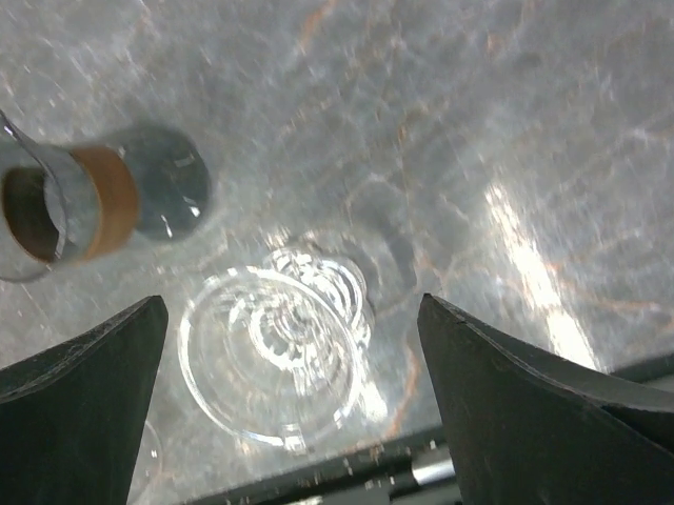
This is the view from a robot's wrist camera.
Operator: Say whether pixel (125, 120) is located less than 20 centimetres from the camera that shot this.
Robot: no
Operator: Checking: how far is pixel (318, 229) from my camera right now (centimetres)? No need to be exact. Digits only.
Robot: 31
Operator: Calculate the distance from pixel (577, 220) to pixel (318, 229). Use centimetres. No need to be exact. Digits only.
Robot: 16
